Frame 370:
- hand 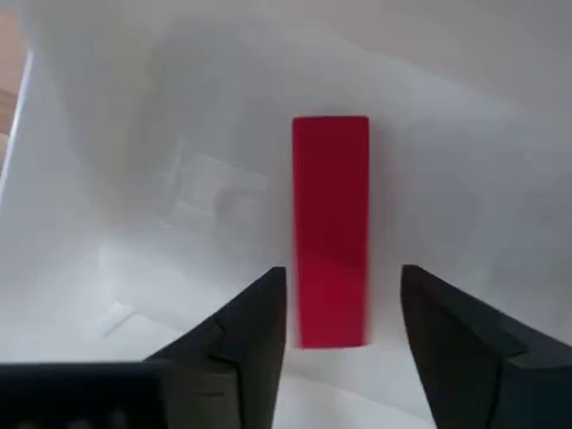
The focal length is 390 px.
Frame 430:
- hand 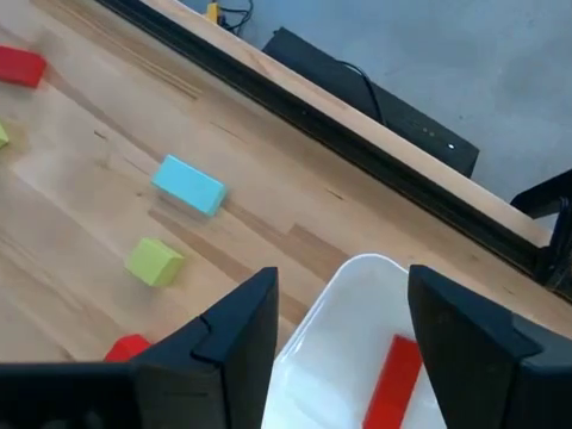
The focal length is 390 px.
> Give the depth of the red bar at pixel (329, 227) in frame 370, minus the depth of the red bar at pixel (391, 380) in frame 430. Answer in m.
-0.172 metres.
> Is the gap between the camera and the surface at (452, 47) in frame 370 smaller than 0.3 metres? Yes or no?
Yes.
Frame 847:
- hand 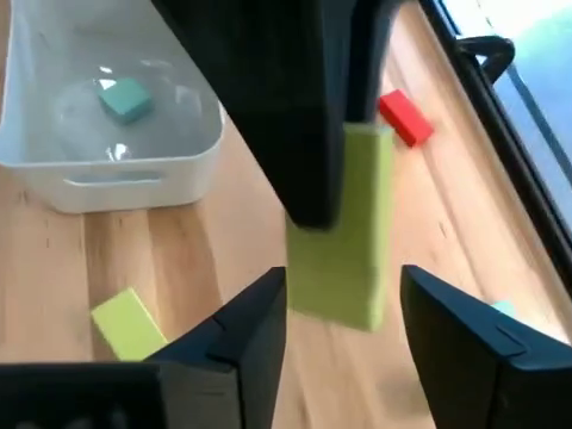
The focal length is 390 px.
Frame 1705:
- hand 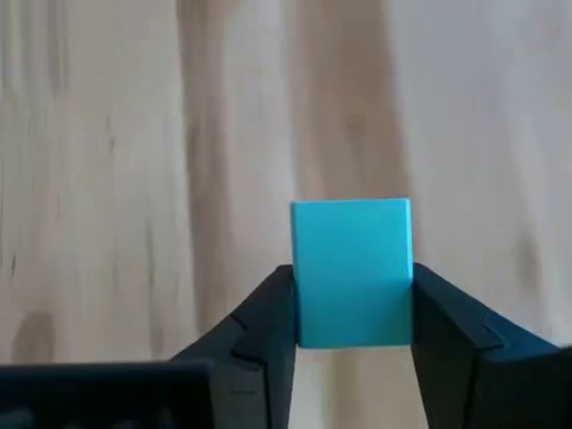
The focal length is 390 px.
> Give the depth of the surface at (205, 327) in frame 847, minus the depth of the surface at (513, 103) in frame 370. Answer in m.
-0.062 metres.
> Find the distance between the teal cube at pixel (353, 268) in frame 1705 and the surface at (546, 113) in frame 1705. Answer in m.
About 0.116 metres.
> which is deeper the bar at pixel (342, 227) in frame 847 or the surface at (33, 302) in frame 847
The surface at (33, 302) in frame 847.
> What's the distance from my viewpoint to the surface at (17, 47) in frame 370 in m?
About 0.161 metres.
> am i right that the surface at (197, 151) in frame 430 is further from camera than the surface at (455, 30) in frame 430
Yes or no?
No.
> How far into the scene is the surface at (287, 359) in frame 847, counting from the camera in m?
About 0.290 metres.
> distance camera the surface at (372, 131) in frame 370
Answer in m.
About 0.143 metres.
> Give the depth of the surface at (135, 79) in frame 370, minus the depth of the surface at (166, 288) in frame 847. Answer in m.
-0.142 metres.
